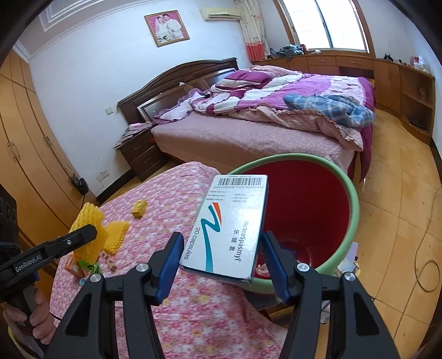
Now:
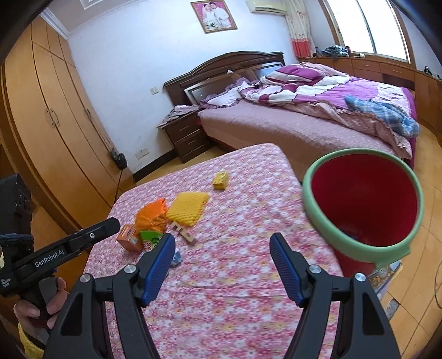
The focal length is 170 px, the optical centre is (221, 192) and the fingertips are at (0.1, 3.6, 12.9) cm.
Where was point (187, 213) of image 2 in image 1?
[111, 242]
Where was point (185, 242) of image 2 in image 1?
[109, 268]
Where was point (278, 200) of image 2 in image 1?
[178, 226]
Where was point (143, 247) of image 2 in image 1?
[83, 273]
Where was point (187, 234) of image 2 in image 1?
[109, 261]
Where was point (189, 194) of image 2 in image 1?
[115, 224]
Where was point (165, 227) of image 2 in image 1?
[97, 255]
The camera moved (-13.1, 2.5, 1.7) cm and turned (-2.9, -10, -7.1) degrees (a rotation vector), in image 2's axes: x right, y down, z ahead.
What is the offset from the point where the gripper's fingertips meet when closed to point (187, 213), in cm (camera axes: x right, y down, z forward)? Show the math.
In image 1: (111, 242)
Lens distortion: too large to triangulate
Estimated depth ~ 33.1 cm
Right of the camera ~ -6.7 cm
Down from the camera ~ 4.3 cm
Offset = (right, down, depth) - fingertips = (-6.7, 4.3, 33.1) - (0.1, 3.6, 12.9) = (-6.8, 0.7, 20.2) cm
Between the fingers? no
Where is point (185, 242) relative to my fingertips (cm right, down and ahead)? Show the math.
In image 1: (109, 268)
Lens distortion: too large to triangulate
Estimated depth ~ 29.5 cm
Right of the camera ~ -6.5 cm
Down from the camera ~ 9.1 cm
Offset = (right, down, depth) - fingertips = (-6.5, 9.1, 29.5) - (0.1, 3.6, 12.9) = (-6.6, 5.5, 16.6) cm
Between the fingers? no
